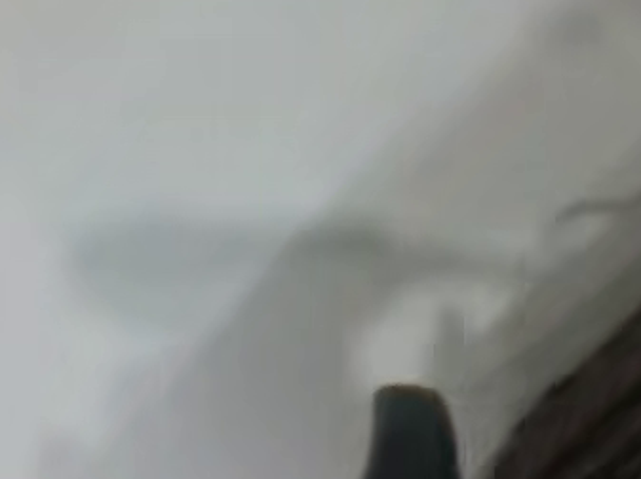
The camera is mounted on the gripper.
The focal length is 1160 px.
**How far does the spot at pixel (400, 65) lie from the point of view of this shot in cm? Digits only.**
38.0

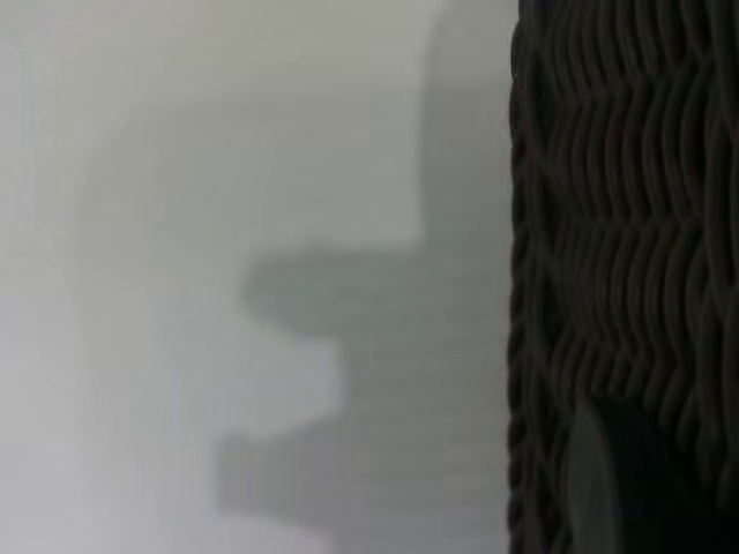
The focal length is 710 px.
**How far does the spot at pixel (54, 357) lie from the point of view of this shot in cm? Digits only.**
27.1

